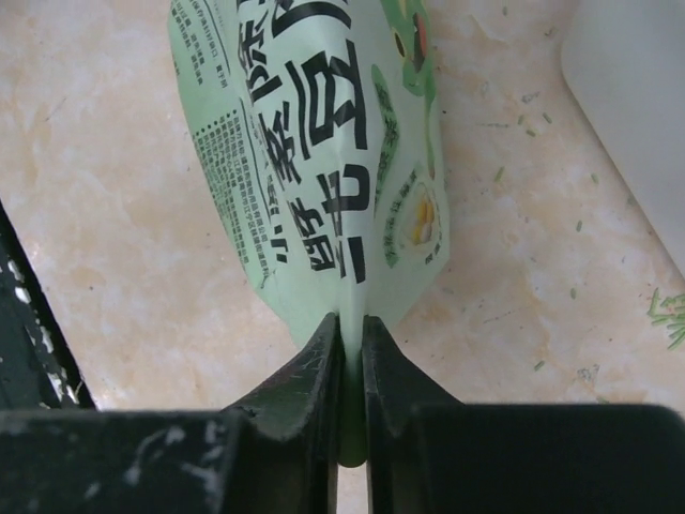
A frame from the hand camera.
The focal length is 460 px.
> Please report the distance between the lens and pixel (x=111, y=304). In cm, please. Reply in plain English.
The estimated depth of pixel (x=111, y=304) from the camera is 28.8 cm.
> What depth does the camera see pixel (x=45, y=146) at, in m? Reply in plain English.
The distance from the camera to pixel (x=45, y=146) is 0.298 m.
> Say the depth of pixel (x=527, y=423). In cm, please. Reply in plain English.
The distance from the camera to pixel (x=527, y=423) is 3.3 cm.
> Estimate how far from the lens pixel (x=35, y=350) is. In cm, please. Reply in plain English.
From the viewpoint of this photo, pixel (x=35, y=350) is 29.3 cm away.
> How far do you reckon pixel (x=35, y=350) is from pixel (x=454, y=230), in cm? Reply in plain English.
A string stretched from pixel (x=35, y=350) to pixel (x=454, y=230) would measure 26.4 cm.
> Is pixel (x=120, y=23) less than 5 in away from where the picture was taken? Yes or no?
no
